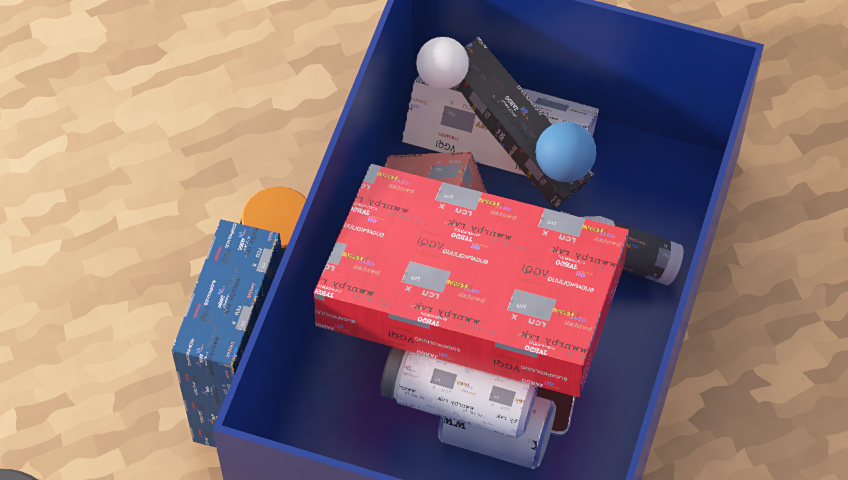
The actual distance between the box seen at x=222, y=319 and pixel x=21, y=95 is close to 0.54 m.
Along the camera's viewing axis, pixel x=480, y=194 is 2.28 m out.
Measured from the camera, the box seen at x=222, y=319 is 2.17 m away.
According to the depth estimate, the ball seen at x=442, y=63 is 2.36 m from the camera.
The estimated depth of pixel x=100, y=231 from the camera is 2.48 m.
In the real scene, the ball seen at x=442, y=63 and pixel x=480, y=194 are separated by 0.17 m, point to point.
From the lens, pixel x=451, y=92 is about 2.44 m away.
